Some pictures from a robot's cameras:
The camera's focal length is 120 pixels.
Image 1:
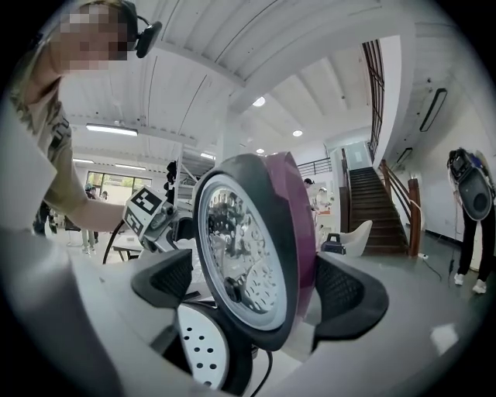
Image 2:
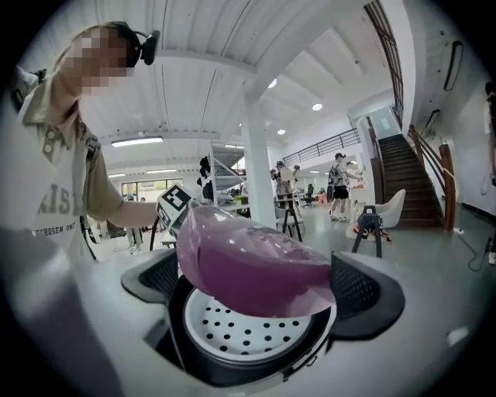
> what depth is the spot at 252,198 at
1.44m.
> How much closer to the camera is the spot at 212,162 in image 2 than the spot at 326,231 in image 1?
1.12m.
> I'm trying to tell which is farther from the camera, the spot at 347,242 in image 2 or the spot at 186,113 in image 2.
The spot at 186,113 in image 2.
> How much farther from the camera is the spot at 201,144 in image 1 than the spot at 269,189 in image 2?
1.00m.
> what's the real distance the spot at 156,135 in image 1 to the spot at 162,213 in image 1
2.96m.
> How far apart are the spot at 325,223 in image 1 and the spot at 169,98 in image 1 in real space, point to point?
3.94m.
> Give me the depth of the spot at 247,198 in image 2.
1.84m.
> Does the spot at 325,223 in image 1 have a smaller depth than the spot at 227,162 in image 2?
No.
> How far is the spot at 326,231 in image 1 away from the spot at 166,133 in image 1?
4.44m.
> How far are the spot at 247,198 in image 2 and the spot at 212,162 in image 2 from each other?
0.77m.
